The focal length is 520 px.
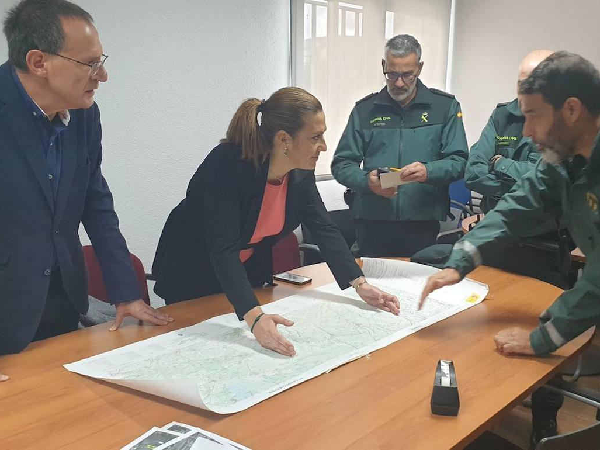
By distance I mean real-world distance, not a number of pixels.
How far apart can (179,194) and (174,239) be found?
4.66 feet

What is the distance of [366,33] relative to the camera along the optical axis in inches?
169

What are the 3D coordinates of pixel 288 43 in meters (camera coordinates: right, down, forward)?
(-0.08, -1.30, 3.71)

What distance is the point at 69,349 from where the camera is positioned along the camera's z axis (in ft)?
4.67

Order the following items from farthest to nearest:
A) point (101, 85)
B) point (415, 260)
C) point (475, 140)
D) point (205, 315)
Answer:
point (475, 140)
point (101, 85)
point (415, 260)
point (205, 315)

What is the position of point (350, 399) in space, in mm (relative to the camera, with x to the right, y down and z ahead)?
(114, 395, 1175)

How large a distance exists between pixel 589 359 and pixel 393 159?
1.77 metres

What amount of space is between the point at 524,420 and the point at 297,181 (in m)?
1.66

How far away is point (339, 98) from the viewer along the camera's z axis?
4.23 metres

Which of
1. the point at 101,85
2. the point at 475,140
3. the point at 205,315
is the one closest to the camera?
the point at 205,315

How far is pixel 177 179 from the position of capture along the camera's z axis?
321 centimetres

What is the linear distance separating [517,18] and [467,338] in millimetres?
4319

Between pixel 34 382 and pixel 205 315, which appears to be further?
pixel 205 315

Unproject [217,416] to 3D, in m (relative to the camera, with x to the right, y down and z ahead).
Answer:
(-0.17, 0.41, 1.10)

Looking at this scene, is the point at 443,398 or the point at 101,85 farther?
the point at 101,85

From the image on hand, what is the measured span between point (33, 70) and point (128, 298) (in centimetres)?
69

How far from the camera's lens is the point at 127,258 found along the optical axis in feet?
5.36

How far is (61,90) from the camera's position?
1.34 metres

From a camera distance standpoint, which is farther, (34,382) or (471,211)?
(471,211)

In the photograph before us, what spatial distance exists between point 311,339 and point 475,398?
1.53ft

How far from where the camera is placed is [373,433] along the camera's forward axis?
1.05 metres

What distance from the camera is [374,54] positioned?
4407 millimetres

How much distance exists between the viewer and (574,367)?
2.71m
